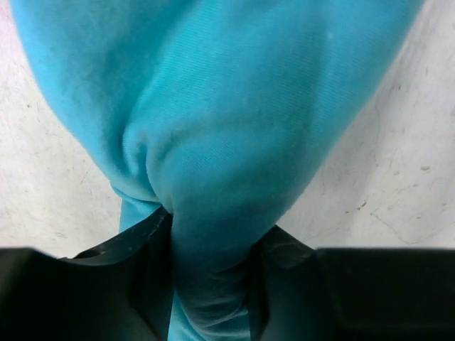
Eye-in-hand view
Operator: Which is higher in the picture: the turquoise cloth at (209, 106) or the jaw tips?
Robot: the turquoise cloth at (209, 106)
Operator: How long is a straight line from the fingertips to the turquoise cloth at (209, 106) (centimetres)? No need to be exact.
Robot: 7 centimetres
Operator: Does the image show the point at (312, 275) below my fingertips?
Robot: yes
